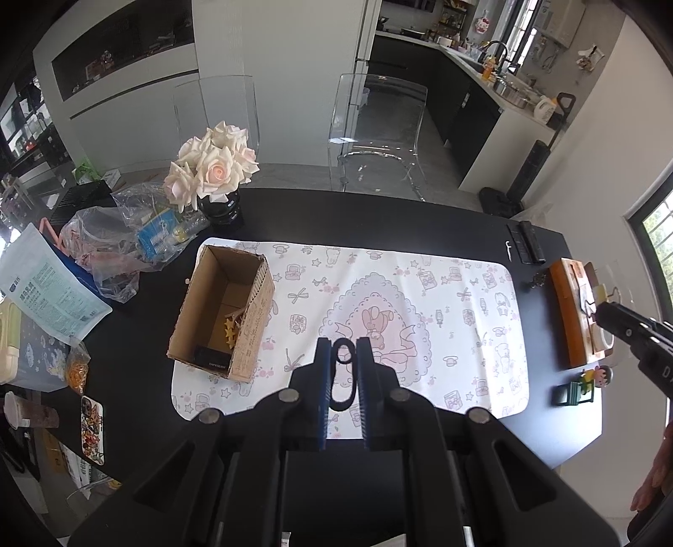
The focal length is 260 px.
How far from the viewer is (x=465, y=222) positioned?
663mm

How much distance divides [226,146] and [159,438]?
57.9cm

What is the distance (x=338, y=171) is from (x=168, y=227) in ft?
2.58

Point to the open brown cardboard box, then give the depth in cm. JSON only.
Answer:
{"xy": [257, 312], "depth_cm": 40.3}

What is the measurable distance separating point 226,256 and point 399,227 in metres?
0.41

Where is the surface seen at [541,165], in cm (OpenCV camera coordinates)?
(135.1, -76.3, 124.4)

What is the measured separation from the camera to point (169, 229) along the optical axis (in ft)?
1.70

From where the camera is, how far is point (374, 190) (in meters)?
1.16

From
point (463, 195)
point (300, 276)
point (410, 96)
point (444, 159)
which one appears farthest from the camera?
point (444, 159)

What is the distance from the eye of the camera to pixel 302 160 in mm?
1732

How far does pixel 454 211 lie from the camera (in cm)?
67.6

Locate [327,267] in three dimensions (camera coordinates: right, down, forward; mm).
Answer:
(-33, -23, 545)

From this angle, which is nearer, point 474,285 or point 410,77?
point 474,285

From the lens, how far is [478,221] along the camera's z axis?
67.4cm

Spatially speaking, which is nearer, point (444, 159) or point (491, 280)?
point (491, 280)

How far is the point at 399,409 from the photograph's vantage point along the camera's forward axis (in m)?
0.07

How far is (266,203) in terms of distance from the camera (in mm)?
604

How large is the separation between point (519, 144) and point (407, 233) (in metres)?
1.51

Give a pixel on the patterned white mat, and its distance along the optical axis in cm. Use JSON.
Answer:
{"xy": [442, 303], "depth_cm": 54.1}
